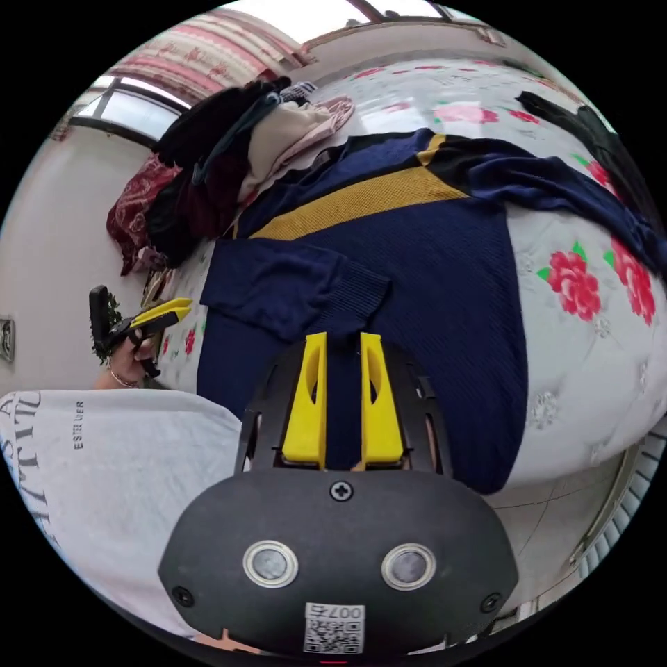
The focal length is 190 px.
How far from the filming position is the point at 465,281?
0.187 m

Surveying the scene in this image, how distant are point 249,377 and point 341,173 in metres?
0.448

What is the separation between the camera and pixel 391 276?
9.22 inches

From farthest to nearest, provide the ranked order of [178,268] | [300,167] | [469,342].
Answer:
[178,268], [300,167], [469,342]

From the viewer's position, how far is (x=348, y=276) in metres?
0.265

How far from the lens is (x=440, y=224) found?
0.681 feet

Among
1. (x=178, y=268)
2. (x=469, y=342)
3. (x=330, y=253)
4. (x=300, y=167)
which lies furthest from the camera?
(x=178, y=268)

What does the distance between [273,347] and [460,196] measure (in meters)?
0.371

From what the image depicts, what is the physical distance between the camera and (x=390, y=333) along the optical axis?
224 millimetres

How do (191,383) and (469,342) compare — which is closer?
(469,342)

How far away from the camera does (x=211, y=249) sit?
2.005ft

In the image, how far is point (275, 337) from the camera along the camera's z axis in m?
0.321

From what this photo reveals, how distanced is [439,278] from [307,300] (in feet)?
0.620

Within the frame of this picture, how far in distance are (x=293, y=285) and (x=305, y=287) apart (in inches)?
1.10

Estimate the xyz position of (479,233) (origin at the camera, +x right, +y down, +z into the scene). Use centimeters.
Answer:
(17.7, -13.0, 18.1)

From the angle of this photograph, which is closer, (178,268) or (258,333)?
(258,333)

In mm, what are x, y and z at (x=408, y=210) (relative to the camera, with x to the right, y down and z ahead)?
(104, -185, 233)

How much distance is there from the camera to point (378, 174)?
0.268m

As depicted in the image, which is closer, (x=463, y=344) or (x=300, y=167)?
(x=463, y=344)

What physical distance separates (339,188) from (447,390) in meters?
0.379

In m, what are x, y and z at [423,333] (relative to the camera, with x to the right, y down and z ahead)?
(0.098, -0.006, 0.205)

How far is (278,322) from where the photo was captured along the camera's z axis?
319mm

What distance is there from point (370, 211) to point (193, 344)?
61.8cm
